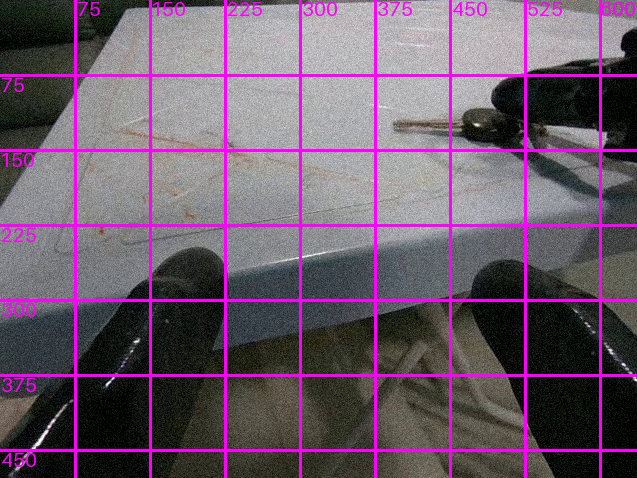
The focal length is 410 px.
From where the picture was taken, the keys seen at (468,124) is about 261 mm away.
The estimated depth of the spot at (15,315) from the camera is 147 mm.
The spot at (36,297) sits 152 mm from the camera.
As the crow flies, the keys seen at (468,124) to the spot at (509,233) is 94 mm.
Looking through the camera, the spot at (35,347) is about 153 mm away.
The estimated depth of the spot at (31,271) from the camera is 164 mm.
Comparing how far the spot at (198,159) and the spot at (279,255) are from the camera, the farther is the spot at (198,159).
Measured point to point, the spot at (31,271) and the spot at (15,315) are 23 mm apart.
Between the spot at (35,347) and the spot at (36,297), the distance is 19 mm.
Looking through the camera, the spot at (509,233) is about 198 mm away.
